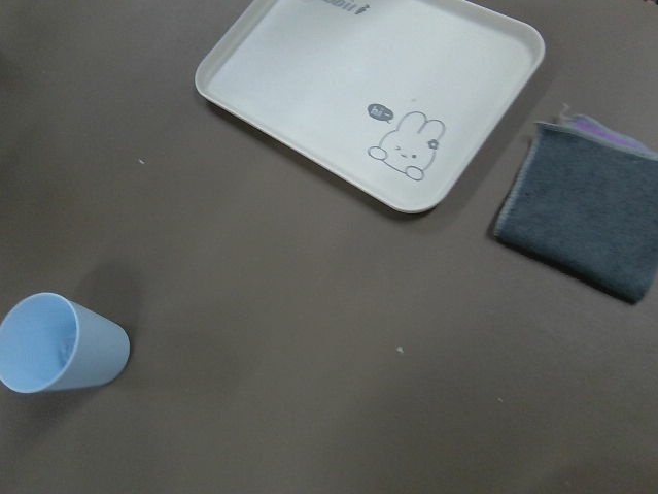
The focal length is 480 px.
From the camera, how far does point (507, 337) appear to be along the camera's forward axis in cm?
37.4

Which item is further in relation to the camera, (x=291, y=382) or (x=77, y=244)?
(x=77, y=244)

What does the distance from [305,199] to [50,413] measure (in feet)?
1.000

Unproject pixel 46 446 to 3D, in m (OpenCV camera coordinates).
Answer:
(-0.253, 0.178, 0.426)

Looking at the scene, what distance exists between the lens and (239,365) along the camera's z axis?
1.354 ft

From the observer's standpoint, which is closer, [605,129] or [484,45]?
[605,129]

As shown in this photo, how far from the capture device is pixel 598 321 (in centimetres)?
36.4

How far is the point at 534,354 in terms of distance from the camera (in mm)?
366

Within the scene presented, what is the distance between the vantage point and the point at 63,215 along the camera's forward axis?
508 mm

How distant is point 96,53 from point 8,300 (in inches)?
12.11

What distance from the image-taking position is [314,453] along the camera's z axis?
37.7 centimetres

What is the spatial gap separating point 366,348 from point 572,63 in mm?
323

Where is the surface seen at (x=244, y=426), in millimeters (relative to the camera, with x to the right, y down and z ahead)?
(-70, 148, 395)

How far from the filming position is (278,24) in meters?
0.528

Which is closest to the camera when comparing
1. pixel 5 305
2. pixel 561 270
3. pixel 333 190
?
pixel 561 270

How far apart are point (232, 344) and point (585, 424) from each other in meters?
0.285

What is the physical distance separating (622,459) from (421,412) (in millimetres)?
141

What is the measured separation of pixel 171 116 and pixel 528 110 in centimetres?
36.5

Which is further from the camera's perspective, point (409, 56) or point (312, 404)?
point (409, 56)

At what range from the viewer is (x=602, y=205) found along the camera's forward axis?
1.253 ft

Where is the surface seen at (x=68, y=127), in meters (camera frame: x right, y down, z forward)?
(-0.300, -0.138, 0.548)

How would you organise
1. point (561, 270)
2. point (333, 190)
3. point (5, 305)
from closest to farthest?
point (561, 270) < point (333, 190) < point (5, 305)

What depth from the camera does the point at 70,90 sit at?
566mm
